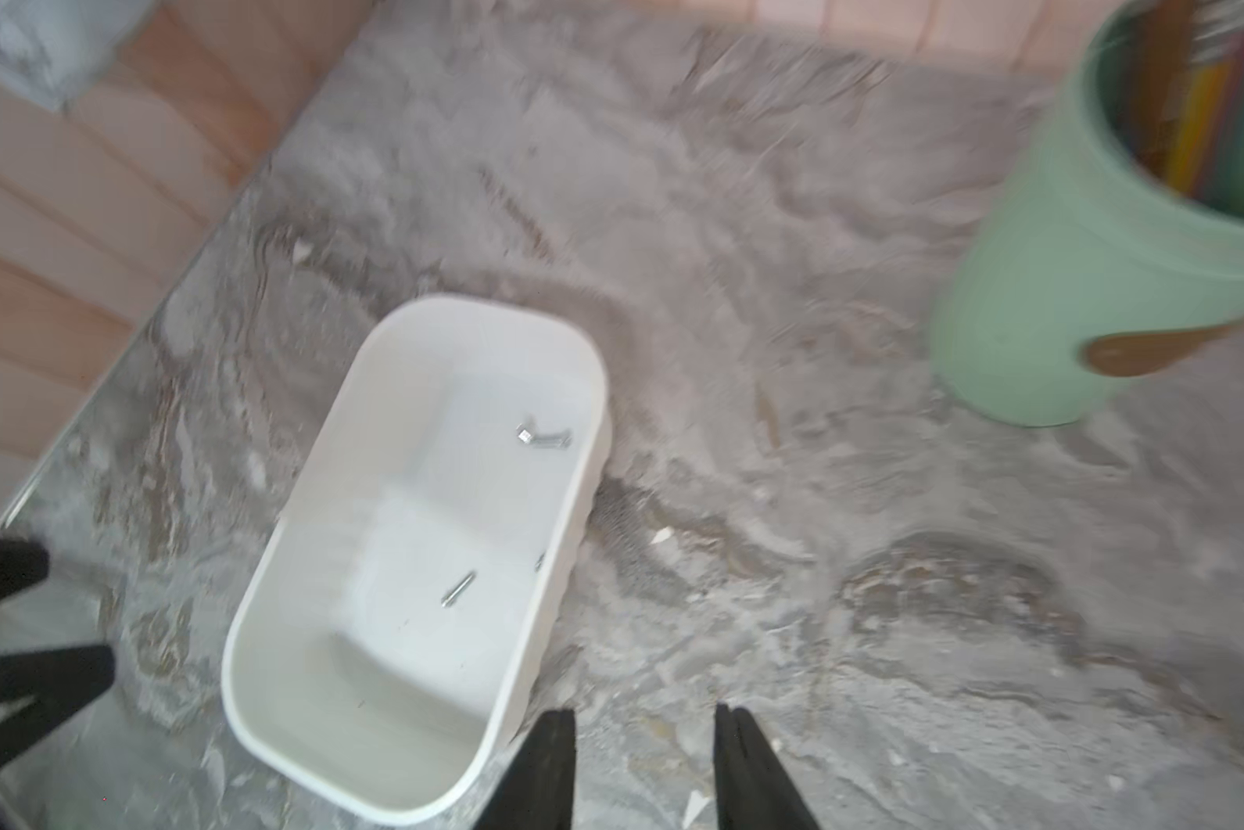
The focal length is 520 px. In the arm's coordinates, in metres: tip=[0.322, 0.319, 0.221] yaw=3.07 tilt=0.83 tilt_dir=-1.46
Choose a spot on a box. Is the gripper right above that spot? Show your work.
Box: at (415, 810)
Spot straight below the gripper: (724, 674)
Error right in the image ≈ -0.136 m
Error up in the image ≈ -0.053 m
Image right, in the arm's axes = (cos(yaw), sin(yaw)) = (cos(3.07), sin(3.07)) = (-0.997, 0.072)
Image up, in the arm's axes = (-sin(yaw), cos(yaw)) = (-0.072, -0.997)
Move = error right * image right + error up * image up = -0.136 * (-0.997, 0.072) + (-0.053) * (-0.072, -0.997) = (0.139, 0.043) m
Goal = tip + move = (0.322, 0.319) + (0.139, 0.043) = (0.461, 0.362) m
Distance to move = sqrt(0.139^2 + 0.043^2) = 0.145 m
Lined up (within 0.02 m)? 0.145 >= 0.02, so no
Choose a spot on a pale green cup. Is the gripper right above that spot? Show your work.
Pale green cup: at (1146, 256)
Spot straight below the gripper: (724, 674)
Error right in the image ≈ 0.165 m
Error up in the image ≈ 0.139 m
Image right, in the arm's axes = (cos(yaw), sin(yaw)) = (cos(3.07), sin(3.07)) = (-0.997, 0.072)
Image up, in the arm's axes = (-sin(yaw), cos(yaw)) = (-0.072, -0.997)
Move = error right * image right + error up * image up = 0.165 * (-0.997, 0.072) + 0.139 * (-0.072, -0.997) = (-0.175, -0.127) m
Goal = tip + move = (0.322, 0.319) + (-0.175, -0.127) = (0.147, 0.192) m
Distance to move = sqrt((-0.175)^2 + (-0.127)^2) = 0.216 m
Lined up (within 0.02 m)? 0.216 >= 0.02, so no
